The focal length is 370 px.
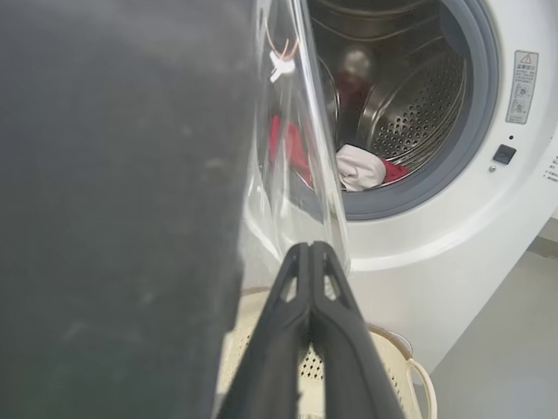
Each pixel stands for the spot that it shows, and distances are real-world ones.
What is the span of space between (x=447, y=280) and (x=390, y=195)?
0.16 metres

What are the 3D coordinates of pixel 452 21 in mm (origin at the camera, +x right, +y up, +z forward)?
(188, 203, 369)

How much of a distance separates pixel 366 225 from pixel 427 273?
0.11m

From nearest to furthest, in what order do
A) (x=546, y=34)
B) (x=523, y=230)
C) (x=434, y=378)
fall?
(x=546, y=34)
(x=523, y=230)
(x=434, y=378)

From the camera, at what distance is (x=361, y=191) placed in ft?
1.75

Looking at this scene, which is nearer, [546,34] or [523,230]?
[546,34]

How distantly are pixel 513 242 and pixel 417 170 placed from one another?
0.523 feet

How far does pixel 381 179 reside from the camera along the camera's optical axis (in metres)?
0.55

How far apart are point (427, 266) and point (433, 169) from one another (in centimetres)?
14.4

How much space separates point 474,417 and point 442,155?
505mm

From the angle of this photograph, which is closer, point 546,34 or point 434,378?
point 546,34

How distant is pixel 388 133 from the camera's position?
2.387 ft

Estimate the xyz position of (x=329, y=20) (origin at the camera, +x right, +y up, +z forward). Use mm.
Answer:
(93, 348, 648)

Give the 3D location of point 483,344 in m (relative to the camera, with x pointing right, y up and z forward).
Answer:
(0.460, -0.307, 0.793)

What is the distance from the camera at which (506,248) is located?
18.48 inches

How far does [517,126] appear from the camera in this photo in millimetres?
404

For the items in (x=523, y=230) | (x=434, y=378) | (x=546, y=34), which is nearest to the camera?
(x=546, y=34)

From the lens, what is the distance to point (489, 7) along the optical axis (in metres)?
0.35

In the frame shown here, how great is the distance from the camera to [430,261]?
503mm

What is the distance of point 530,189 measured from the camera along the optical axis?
1.388 feet

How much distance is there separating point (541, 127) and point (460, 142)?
9.1cm

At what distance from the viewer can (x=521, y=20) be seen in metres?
0.35
